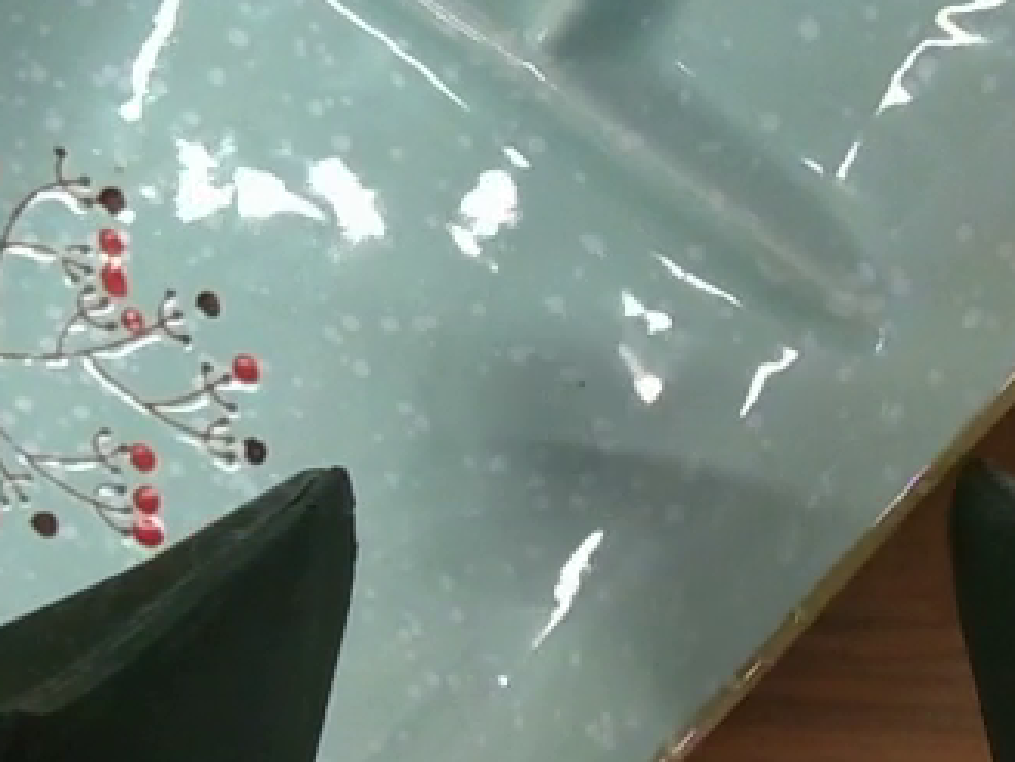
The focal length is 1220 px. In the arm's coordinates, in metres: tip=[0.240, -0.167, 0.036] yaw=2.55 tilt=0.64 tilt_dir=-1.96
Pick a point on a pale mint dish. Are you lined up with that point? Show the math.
Pale mint dish: pixel (577, 63)
Where the gripper would land, going straight down: (667, 447)
Error right in the picture ≈ -0.011 m
Error up in the picture ≈ 0.050 m
Picture right, in the arm's axes = (cos(yaw), sin(yaw)) = (cos(2.55), sin(2.55)) = (-0.830, 0.558)
Picture up, in the arm's axes = (-sin(yaw), cos(yaw)) = (-0.558, -0.830)
Move = error right × picture right + error up × picture up = -0.011 × (-0.830, 0.558) + 0.050 × (-0.558, -0.830) = (-0.019, -0.048) m
Target = tip + move = (0.240, -0.167) + (-0.019, -0.048) = (0.221, -0.215) m
Distance to move = √((-0.019)² + (-0.048)²) = 0.052 m
Lined up (within 0.02 m)? 0.052 ≥ 0.02, so no
